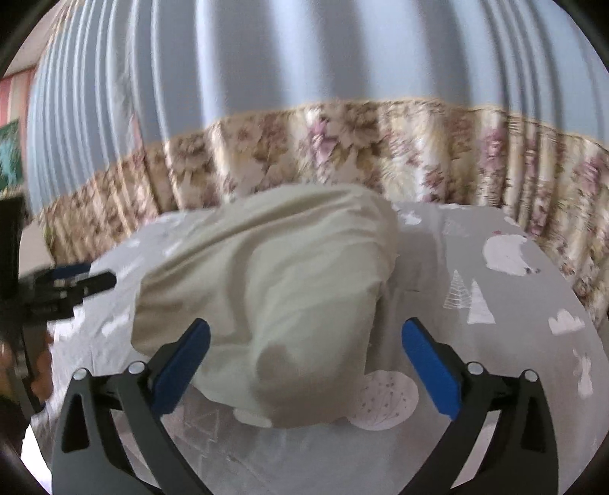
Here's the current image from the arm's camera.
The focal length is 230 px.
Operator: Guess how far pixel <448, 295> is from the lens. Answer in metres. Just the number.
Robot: 0.241
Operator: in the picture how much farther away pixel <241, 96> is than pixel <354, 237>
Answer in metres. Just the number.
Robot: 0.303
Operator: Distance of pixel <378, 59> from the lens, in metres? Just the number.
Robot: 0.402
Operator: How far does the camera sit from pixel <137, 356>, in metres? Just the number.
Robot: 0.216
